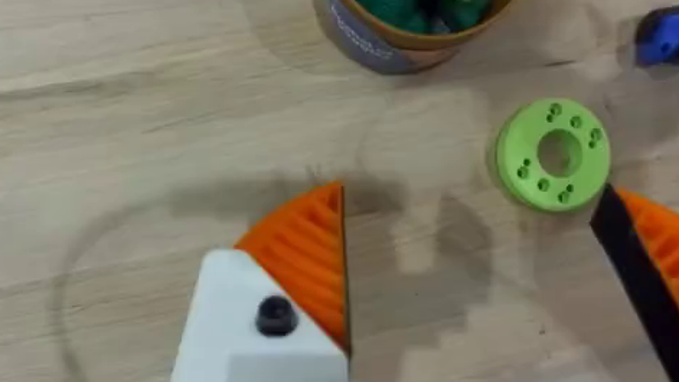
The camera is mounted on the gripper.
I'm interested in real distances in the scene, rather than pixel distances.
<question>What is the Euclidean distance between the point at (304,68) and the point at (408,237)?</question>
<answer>It comes to 15.7 centimetres.</answer>
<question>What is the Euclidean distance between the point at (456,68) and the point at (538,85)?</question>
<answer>It comes to 7.3 centimetres.</answer>
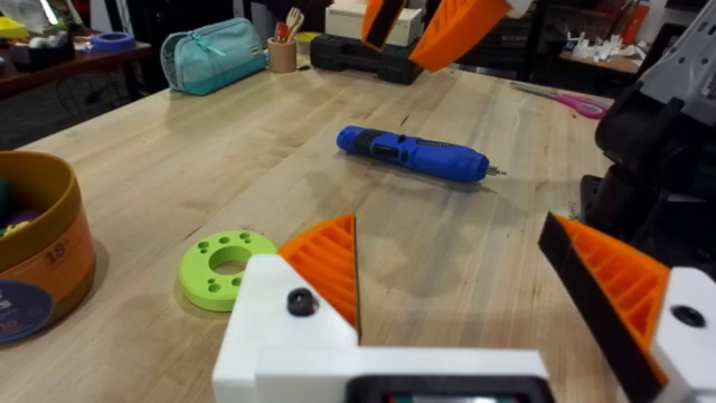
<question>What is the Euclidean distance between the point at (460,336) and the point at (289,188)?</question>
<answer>It comes to 26.6 centimetres.</answer>
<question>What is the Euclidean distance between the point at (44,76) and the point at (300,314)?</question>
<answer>It comes to 121.6 centimetres.</answer>
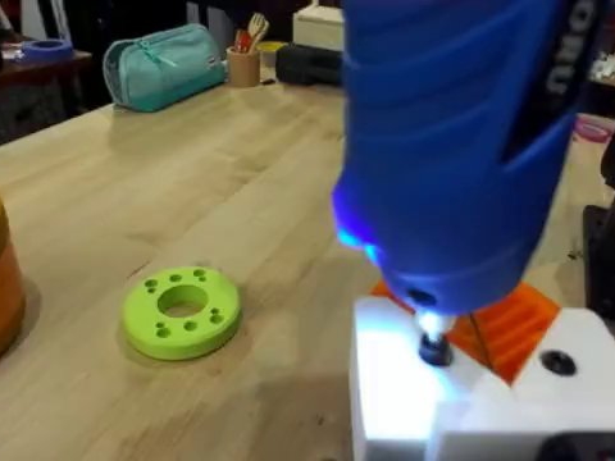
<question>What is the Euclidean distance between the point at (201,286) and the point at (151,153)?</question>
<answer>It comes to 29.9 centimetres.</answer>
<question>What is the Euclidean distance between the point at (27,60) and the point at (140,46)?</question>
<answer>It comes to 63.3 centimetres.</answer>
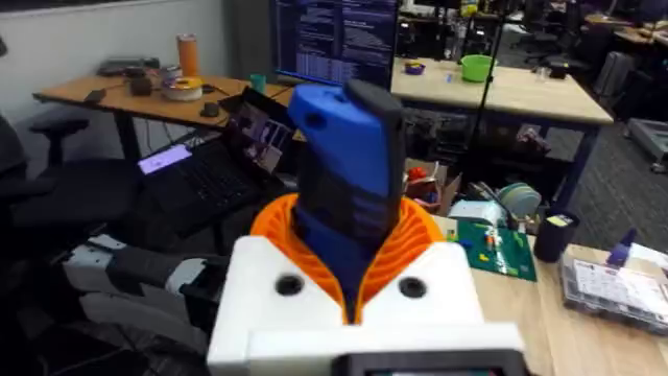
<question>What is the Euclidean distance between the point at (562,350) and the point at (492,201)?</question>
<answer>It comes to 48.8 centimetres.</answer>
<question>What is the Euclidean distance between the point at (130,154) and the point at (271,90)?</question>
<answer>It comes to 105.1 centimetres.</answer>
